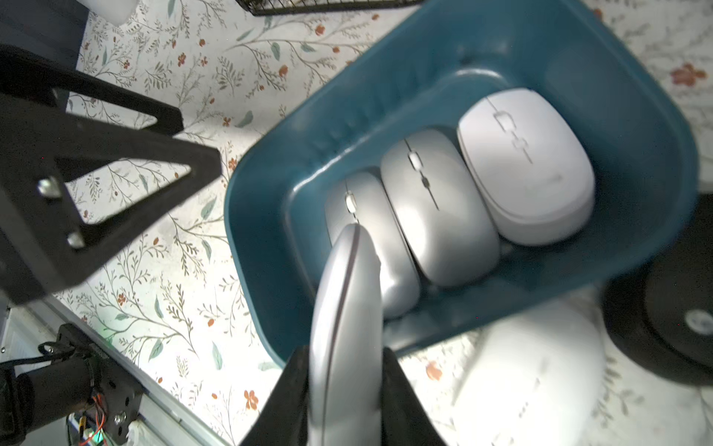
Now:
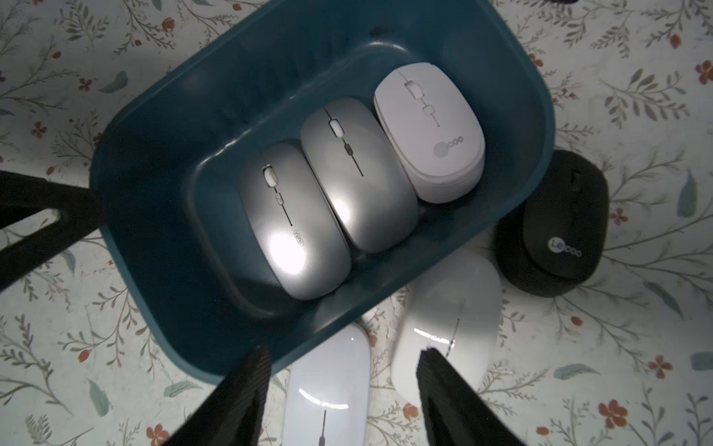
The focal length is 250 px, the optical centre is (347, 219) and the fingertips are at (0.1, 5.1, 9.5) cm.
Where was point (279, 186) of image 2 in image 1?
[358, 212]
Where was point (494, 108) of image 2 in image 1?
[611, 145]
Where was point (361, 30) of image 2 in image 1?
[449, 61]
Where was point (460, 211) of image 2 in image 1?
[553, 257]
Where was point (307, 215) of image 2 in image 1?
[381, 242]
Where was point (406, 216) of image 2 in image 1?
[485, 255]
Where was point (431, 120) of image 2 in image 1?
[522, 156]
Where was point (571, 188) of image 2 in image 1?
out of view
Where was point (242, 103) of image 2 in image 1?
[332, 137]
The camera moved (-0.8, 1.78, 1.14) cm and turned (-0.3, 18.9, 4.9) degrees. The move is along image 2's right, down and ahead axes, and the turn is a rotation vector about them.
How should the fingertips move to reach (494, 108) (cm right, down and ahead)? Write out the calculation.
Same point in image 1: (611, 145)
Lens distortion: small, but non-square pixels can throw off triangulation
Depth ≈ 16.4 cm
Right of the camera ≈ 9.6 cm
Down from the camera ≈ -6.8 cm
From the fingertips = (right, down, depth) - fingertips = (9.6, -6.8, 16.4) - (0.1, 5.1, 9.5) = (9.5, -11.9, 6.9) cm
Between the fingers? no
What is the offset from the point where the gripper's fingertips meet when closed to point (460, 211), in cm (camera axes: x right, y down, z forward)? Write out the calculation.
Same point in image 1: (553, 257)
Lens distortion: small, but non-square pixels can throw off triangulation
Depth ≈ 17.3 cm
Right of the camera = (x - centre x) · depth / focal length = (460 - 347) · 17.3 / 250 = 7.8 cm
Down from the camera = (y - centre y) · depth / focal length = (211 - 219) · 17.3 / 250 = -0.6 cm
From the fingertips = (right, down, depth) - fingertips = (7.8, -0.6, 17.3) - (0.1, 5.1, 9.5) = (7.7, -5.7, 7.8) cm
Between the fingers? no
